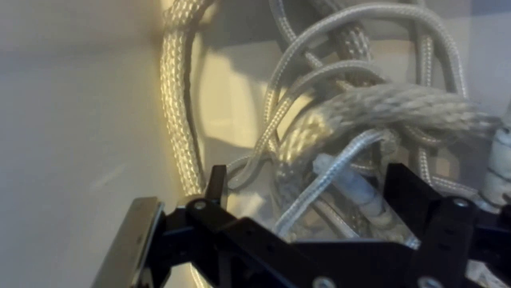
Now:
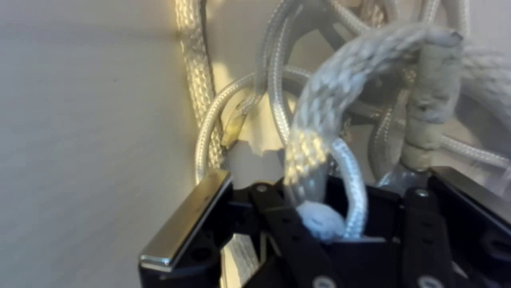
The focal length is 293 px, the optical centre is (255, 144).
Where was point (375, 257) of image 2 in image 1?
on the gripper
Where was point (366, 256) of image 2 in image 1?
on the gripper
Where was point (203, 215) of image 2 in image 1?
on the gripper
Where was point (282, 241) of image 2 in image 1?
on the gripper
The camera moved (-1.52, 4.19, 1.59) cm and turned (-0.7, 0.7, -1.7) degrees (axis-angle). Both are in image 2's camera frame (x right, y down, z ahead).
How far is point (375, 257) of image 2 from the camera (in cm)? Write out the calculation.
In image 1: it moves with the camera, so can't triangulate
Depth by eye ≈ 8.8 cm
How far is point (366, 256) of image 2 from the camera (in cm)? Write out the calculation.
In image 1: it moves with the camera, so can't triangulate
Depth by eye ≈ 8.9 cm
